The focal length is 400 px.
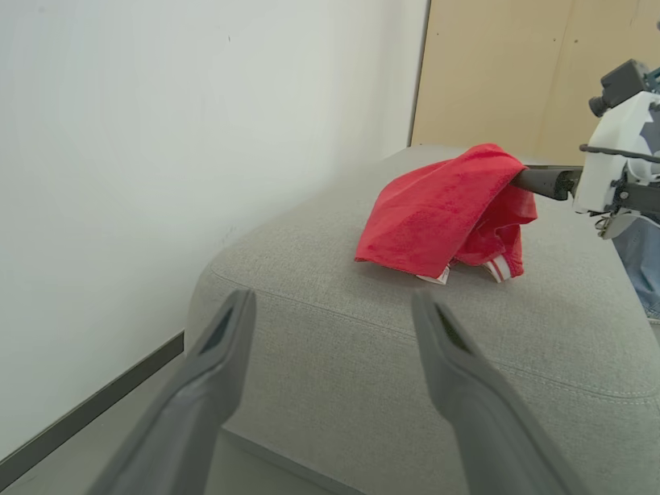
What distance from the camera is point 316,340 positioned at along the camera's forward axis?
0.426m

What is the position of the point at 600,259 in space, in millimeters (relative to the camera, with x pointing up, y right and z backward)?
(-15, 373, -519)

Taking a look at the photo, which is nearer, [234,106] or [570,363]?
[570,363]

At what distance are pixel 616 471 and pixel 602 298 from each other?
0.604 feet

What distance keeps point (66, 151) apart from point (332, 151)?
850mm

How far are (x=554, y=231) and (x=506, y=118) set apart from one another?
4.385 feet

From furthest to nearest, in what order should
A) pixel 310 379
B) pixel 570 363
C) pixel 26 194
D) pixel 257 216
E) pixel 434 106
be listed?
1. pixel 434 106
2. pixel 257 216
3. pixel 26 194
4. pixel 310 379
5. pixel 570 363

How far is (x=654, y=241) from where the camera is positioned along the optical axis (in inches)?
34.92

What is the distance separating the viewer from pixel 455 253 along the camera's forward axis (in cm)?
42.5

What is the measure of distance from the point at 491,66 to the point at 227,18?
52.30 inches

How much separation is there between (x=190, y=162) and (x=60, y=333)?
0.377 metres

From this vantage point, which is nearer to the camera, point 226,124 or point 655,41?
point 226,124

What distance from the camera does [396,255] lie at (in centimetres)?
41.2

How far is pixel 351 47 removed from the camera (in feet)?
4.093

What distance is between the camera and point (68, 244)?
23.34 inches

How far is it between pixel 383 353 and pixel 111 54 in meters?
0.580

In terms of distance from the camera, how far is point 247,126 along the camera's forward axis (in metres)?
0.898

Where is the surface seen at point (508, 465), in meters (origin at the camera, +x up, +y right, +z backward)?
(-0.038, 0.031, -0.063)

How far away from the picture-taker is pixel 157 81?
0.667 metres

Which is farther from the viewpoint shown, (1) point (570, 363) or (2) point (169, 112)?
(2) point (169, 112)

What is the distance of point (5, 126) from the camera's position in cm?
48.9

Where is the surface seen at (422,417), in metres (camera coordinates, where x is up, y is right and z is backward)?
(-0.173, 0.094, -0.382)

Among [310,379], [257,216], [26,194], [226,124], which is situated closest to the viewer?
[310,379]
